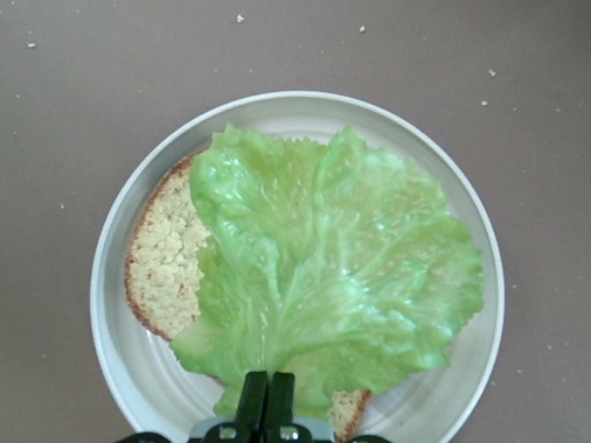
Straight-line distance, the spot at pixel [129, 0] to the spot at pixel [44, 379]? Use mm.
227 mm

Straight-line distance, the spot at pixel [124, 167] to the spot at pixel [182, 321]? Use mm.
99 mm

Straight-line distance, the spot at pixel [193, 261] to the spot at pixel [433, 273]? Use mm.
118 mm

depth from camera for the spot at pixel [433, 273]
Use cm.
15.7 cm

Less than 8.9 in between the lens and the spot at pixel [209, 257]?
yes

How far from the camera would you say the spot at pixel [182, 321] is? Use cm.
21.9 cm

